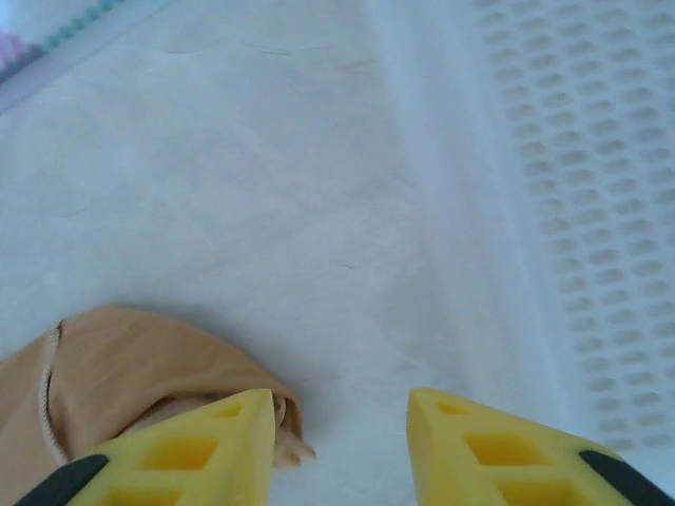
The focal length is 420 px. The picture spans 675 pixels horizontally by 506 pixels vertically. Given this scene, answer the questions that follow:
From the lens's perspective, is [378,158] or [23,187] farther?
[23,187]

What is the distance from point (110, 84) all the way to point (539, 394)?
31.1 cm

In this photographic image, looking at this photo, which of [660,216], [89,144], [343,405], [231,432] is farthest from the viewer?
[89,144]

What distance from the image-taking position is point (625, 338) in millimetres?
193

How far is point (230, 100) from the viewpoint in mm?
245

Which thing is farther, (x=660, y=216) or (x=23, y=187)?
(x=23, y=187)

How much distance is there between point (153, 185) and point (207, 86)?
6.9cm

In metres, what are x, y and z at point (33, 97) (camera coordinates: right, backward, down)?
(-0.207, -0.283, -0.108)

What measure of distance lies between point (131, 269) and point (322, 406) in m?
0.147

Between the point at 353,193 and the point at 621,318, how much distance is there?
14.4 cm

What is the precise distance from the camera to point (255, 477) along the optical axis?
0.253 ft

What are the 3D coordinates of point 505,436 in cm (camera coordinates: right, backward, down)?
(2.9, -7.0, 3.1)

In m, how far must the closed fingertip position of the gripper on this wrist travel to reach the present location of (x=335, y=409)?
0.146

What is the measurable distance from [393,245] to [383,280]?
0.066 feet

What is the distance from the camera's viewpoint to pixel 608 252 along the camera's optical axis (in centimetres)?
19.3

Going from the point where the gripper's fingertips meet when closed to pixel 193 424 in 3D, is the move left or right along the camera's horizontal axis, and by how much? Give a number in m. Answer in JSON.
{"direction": "left", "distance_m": 0.026}

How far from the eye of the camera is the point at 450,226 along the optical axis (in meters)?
0.213

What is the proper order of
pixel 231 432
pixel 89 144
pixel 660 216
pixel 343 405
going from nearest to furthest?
pixel 231 432 → pixel 660 216 → pixel 343 405 → pixel 89 144

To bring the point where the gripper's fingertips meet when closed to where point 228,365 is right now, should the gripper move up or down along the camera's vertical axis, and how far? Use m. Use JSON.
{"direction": "down", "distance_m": 0.024}

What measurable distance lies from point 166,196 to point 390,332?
6.26 inches

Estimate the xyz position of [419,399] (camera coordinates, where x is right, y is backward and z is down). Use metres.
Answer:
(0.017, -0.083, 0.029)

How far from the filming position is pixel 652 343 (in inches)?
7.48

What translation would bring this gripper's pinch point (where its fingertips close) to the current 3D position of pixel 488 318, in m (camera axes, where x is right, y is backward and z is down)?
(0.077, -0.116, -0.002)

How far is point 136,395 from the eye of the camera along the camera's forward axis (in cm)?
21.6

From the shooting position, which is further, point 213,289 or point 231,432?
point 213,289

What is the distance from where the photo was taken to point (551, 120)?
0.649 feet

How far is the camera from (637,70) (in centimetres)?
18.7
